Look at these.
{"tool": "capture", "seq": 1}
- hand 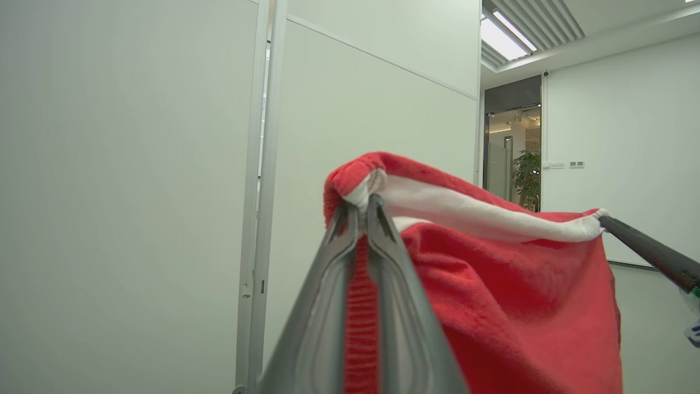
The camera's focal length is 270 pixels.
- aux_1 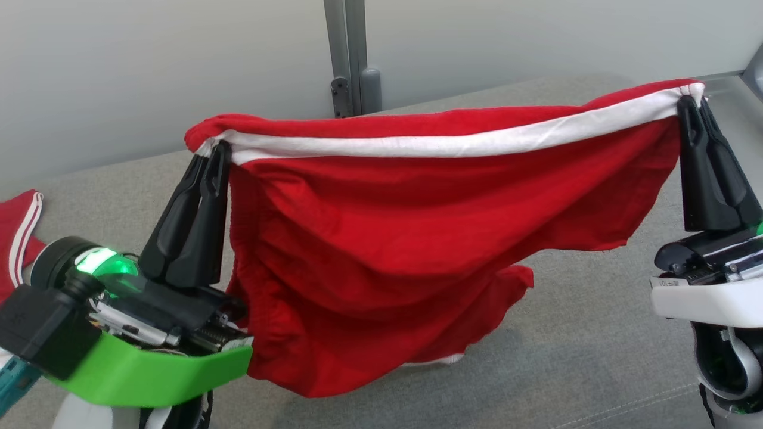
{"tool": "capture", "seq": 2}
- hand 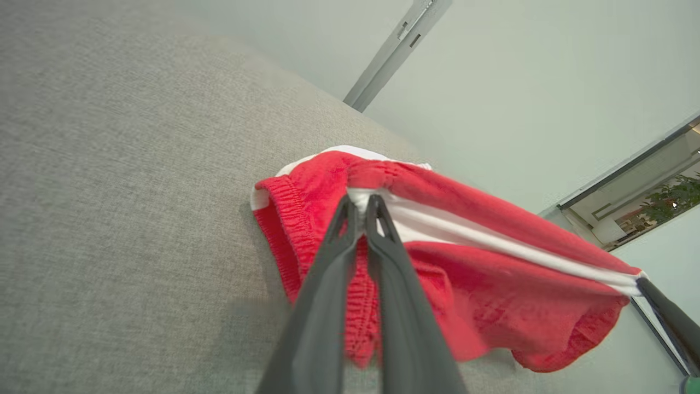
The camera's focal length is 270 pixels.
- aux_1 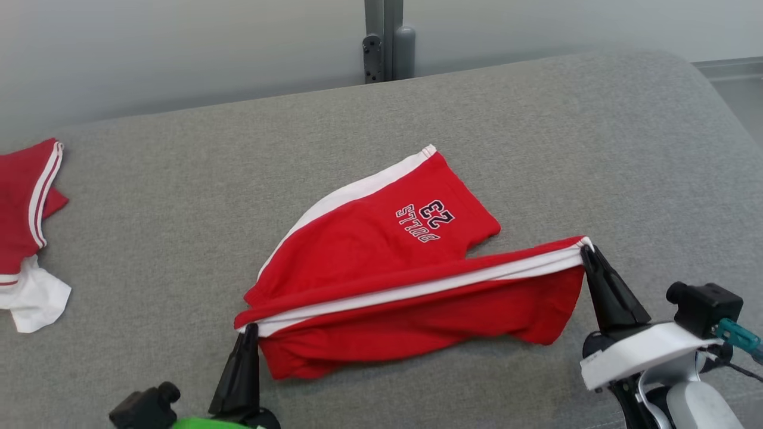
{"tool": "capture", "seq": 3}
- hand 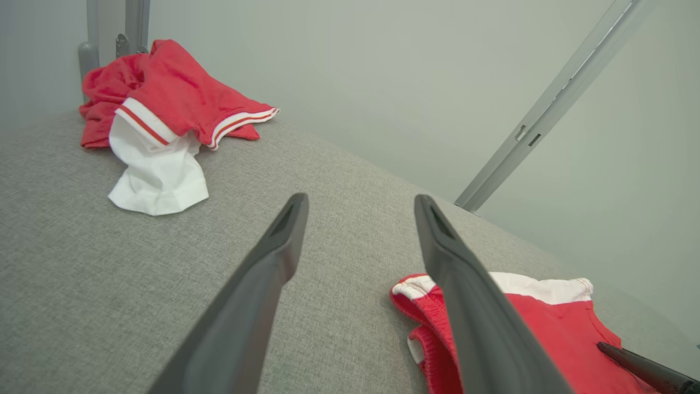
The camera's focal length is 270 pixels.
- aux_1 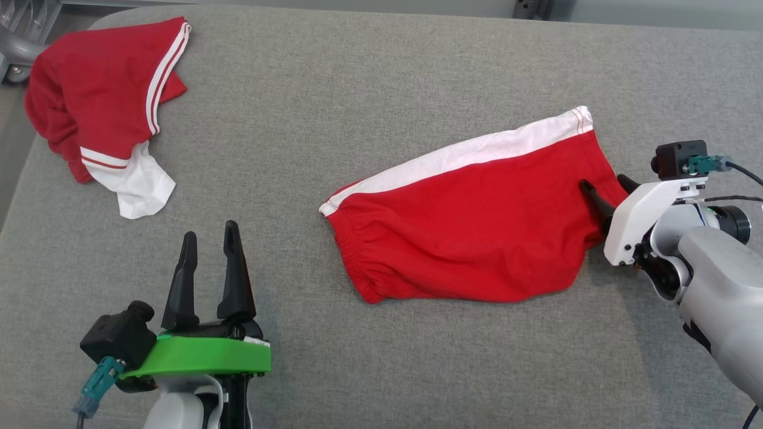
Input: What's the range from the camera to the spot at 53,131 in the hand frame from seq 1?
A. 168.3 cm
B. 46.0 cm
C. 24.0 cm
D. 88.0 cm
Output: B.
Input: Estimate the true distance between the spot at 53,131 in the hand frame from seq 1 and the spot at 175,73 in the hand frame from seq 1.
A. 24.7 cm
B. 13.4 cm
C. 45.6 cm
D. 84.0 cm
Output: A.
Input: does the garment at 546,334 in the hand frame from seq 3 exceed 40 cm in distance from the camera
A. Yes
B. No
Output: B.
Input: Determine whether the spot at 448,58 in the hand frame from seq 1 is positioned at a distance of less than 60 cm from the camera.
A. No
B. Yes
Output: A.
